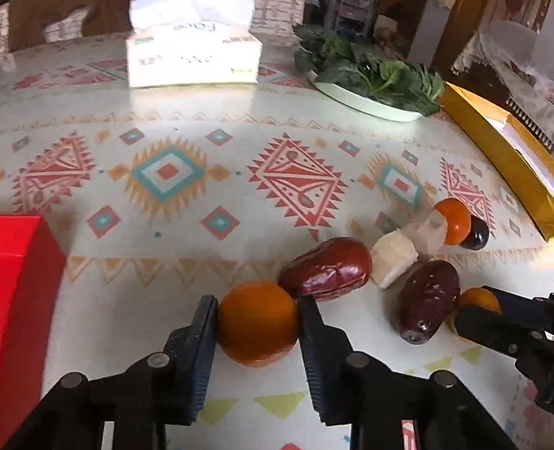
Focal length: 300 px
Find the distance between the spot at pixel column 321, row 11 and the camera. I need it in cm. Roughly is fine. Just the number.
300

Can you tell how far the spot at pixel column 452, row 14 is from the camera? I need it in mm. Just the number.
1758

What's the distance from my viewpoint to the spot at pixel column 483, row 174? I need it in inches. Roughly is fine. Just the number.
12

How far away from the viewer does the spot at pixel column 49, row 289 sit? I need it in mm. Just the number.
108

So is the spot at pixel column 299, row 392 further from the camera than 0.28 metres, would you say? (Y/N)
N

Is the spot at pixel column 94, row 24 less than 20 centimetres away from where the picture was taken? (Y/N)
N

